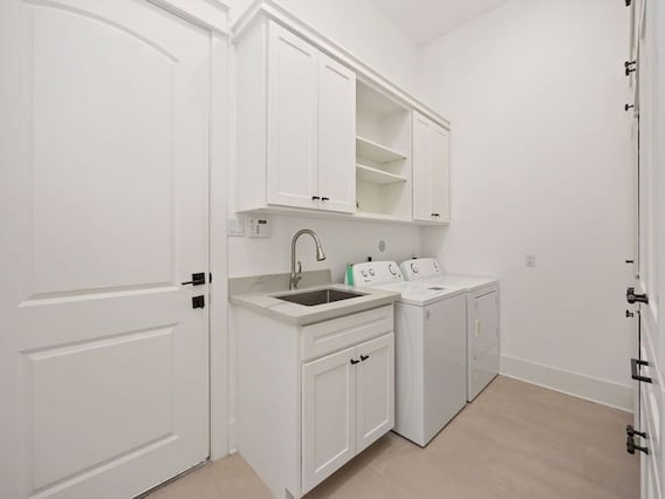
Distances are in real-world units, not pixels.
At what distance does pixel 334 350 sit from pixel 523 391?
194 centimetres

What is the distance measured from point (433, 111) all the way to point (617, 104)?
49.8 inches

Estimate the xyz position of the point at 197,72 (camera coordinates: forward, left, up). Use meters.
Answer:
(1.56, 0.72, 0.94)

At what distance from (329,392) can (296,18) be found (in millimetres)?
1893

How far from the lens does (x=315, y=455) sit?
1.35m

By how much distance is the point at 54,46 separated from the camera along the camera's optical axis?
115cm

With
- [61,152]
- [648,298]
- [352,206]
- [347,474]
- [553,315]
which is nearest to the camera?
[648,298]

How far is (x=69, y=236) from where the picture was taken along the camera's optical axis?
3.92 feet

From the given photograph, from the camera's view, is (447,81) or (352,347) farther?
(447,81)

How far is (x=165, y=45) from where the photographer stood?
1446 mm

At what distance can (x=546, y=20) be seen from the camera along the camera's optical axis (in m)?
2.56

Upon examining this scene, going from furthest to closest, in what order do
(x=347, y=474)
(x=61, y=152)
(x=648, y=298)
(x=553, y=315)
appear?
1. (x=553, y=315)
2. (x=347, y=474)
3. (x=61, y=152)
4. (x=648, y=298)

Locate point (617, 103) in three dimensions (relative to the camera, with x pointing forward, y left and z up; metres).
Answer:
(2.27, -2.04, 1.05)

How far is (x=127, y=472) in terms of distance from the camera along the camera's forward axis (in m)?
1.33

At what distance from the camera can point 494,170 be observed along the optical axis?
9.25ft

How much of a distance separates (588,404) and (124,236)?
322 centimetres

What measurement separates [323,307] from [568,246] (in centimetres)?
219

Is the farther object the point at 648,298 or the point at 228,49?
the point at 228,49

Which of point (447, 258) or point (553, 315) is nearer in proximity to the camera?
point (553, 315)

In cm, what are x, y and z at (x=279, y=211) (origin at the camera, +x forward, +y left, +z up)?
(170, 31, 22)

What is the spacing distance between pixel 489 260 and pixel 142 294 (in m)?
2.77

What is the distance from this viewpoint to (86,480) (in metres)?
1.23

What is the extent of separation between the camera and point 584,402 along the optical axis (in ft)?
7.65
